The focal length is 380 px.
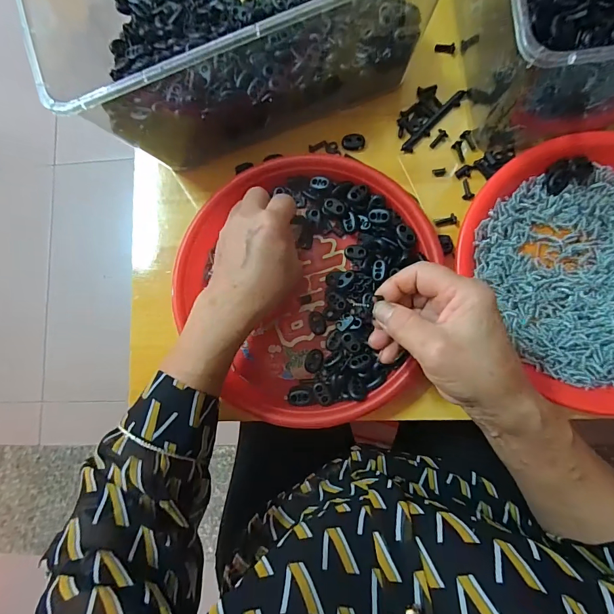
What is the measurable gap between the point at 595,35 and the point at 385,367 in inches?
12.57

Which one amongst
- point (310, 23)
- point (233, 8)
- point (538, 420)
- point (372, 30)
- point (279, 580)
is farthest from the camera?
point (233, 8)

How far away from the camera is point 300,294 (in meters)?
0.36

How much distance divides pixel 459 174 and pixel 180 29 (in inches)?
11.68

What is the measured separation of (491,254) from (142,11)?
1.361 ft

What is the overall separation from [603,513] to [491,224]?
22.6 cm

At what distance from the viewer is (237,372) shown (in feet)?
1.16

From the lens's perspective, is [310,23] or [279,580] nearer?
[279,580]

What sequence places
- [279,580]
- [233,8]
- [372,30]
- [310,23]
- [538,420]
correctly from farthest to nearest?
[233,8]
[310,23]
[372,30]
[538,420]
[279,580]

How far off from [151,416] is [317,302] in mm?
169

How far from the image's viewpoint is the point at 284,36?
33.7cm

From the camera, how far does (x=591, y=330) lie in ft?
1.02

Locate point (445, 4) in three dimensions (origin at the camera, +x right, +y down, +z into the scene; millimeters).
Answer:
(132, -288, 360)

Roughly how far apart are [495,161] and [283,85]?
201 mm

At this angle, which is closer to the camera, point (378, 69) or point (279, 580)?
point (279, 580)

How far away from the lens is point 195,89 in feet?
1.04

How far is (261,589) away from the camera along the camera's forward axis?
205 millimetres

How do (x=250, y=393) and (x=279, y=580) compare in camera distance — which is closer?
(x=279, y=580)

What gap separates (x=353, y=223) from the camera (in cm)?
34.7

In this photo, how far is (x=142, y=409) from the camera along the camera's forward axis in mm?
276

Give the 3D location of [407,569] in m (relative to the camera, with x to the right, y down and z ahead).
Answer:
(0.058, 0.151, 0.217)

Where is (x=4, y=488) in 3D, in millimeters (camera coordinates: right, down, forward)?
(-742, 445, 928)

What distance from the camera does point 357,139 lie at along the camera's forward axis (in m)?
0.36
